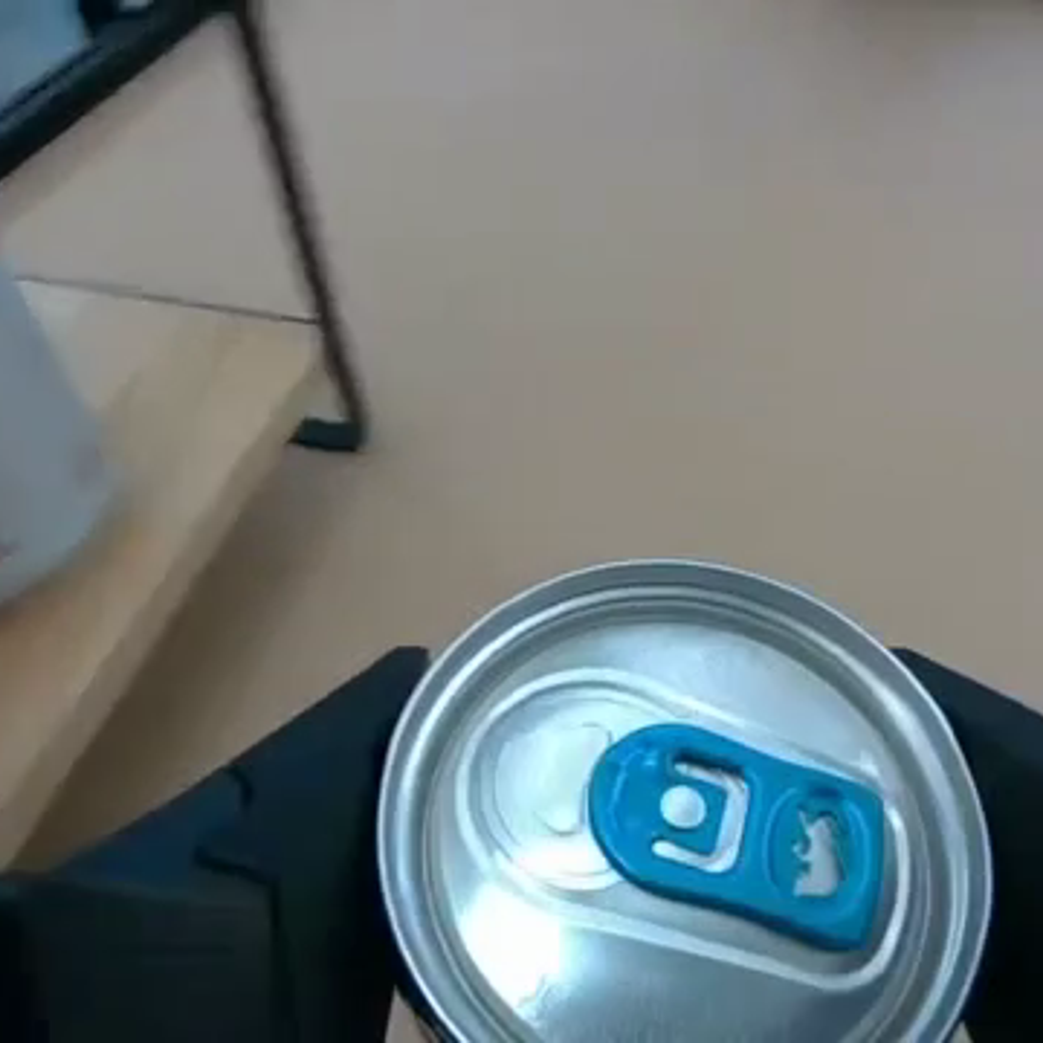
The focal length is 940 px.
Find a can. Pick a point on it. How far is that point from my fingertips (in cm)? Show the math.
Where the fingertips would meet: at (654, 697), depth ≈ 11.0 cm
Can: at (685, 850), depth ≈ 7.8 cm
Ahead = object depth - fingertip depth = 7.8 - 11.0 = -3.2 cm
Right of the fingertips ≈ 0.0 cm
Down from the fingertips ≈ 0.7 cm
Total distance = √(ahead² + right² + down²) = √((-3.2)² + 0.0² + 0.7²) = 3.3 cm
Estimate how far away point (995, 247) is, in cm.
38.7
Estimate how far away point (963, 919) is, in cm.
7.5
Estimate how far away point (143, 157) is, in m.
0.456
